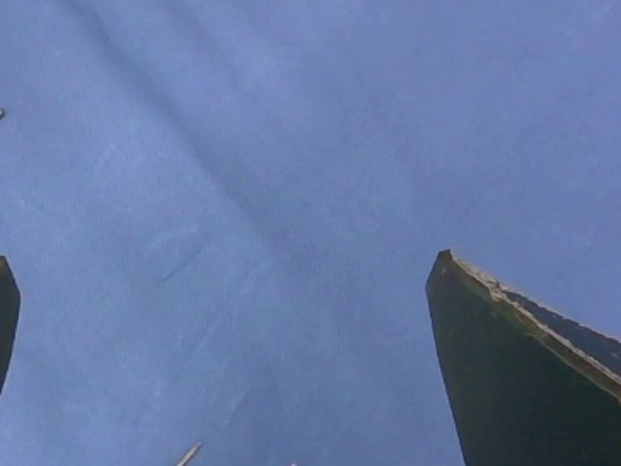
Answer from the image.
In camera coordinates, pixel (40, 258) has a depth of 10.4 in.
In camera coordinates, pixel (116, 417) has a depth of 10.2 in.
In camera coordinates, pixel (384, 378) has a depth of 10.9 in.
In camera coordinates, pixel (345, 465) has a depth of 10.6 in.
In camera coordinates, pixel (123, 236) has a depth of 10.7 in.
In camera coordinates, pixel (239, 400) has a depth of 10.5 in.
